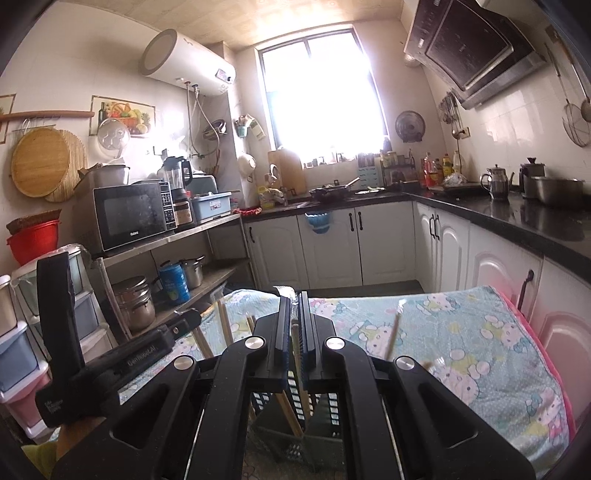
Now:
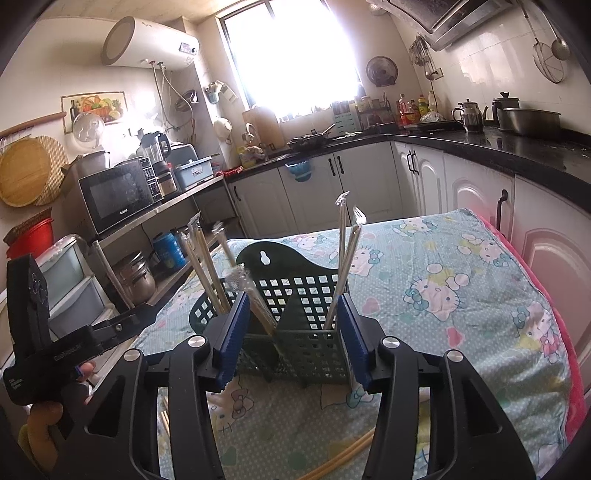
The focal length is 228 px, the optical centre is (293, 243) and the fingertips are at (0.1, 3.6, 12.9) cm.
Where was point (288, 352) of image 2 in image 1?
[310, 449]
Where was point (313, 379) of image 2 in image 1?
[327, 467]
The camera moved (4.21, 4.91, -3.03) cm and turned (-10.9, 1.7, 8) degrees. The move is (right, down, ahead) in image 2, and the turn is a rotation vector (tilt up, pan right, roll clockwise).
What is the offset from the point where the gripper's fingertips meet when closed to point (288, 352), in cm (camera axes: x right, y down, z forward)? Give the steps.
In image 1: (310, 449)
Lens distortion: too large to triangulate
Depth by eye ≈ 21.0 cm
Right of the camera ≈ -0.5 cm
Down from the camera ≈ 10.9 cm
Offset = (right, down, depth) - fingertips = (-0.5, 10.9, 21.0) - (0.1, 3.6, 12.9) = (-0.6, 7.3, 8.1) cm
Between the fingers? no
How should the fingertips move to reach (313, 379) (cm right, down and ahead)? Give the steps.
In image 1: (327, 467)
Lens distortion: too large to triangulate
Depth by eye ≈ 23.0 cm
Right of the camera ≈ 2.3 cm
Down from the camera ≈ 15.9 cm
Offset = (right, down, depth) - fingertips = (2.3, 15.9, 23.0) - (0.1, 3.6, 12.9) = (2.2, 12.3, 10.1) cm
Between the fingers? no
